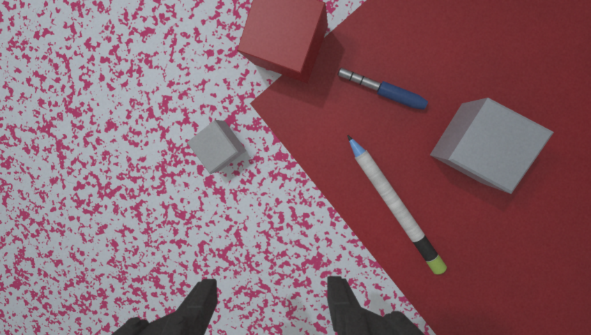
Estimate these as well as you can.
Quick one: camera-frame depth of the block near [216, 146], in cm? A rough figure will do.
21
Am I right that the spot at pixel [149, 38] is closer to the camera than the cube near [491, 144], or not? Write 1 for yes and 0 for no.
0
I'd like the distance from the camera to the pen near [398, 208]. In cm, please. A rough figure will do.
21
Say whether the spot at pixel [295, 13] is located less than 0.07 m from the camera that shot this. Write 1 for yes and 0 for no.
0
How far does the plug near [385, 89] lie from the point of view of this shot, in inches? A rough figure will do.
8
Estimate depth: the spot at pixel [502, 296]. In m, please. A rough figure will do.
0.22
